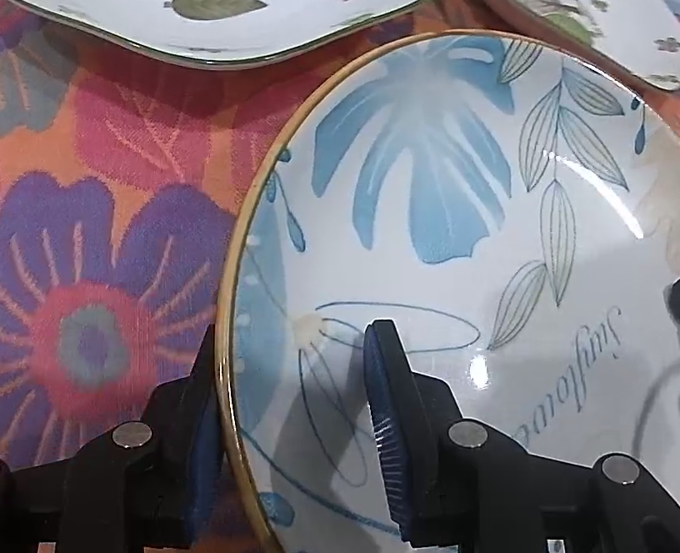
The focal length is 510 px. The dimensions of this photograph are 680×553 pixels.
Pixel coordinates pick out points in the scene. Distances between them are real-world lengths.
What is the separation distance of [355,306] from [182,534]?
0.08 metres

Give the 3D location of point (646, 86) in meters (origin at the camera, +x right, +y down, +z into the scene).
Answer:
(0.145, -0.082, 0.196)

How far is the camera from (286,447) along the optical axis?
0.11 meters

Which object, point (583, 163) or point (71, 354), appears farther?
point (583, 163)

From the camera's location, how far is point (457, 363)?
0.14 meters

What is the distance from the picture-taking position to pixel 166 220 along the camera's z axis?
0.15 m

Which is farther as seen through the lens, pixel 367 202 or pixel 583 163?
pixel 583 163

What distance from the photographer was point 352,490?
11.9cm

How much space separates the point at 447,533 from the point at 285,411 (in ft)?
0.17

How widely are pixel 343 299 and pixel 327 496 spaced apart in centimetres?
5.0

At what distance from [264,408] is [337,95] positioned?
0.08m

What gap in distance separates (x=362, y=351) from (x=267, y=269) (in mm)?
35

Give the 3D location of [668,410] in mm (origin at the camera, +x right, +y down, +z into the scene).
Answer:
(122, 54, 158)

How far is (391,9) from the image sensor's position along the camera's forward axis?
0.17 meters

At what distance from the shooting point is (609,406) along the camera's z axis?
0.15 meters

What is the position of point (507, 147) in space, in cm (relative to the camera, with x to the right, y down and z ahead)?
(5.8, -4.2, 16.3)

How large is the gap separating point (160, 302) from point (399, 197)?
3.02 inches

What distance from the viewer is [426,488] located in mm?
76

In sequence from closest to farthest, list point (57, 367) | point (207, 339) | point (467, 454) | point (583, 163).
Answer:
point (467, 454)
point (207, 339)
point (57, 367)
point (583, 163)

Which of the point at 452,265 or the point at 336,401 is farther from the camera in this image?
the point at 452,265

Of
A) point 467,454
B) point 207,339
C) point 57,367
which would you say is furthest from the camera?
point 57,367

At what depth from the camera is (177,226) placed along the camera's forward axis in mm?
155

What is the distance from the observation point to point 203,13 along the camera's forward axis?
0.588 ft
